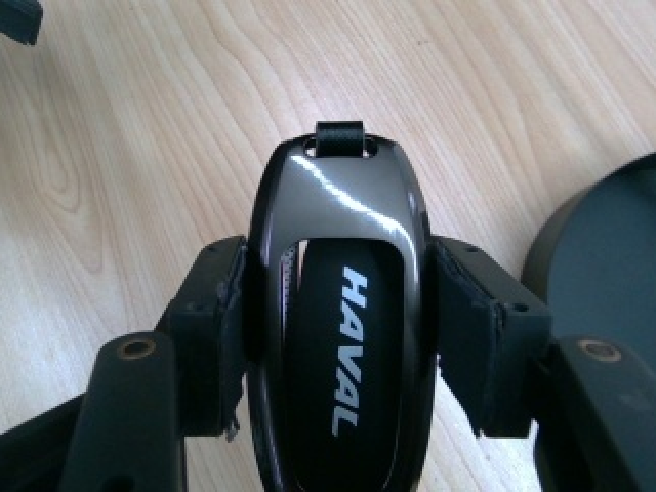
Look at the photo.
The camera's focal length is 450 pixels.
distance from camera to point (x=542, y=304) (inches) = 2.9
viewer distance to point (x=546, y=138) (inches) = 9.2
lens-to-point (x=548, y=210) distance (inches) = 8.9
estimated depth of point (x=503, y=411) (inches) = 2.9
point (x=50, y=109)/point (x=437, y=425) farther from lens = point (x=50, y=109)
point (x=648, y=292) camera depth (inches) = 8.6
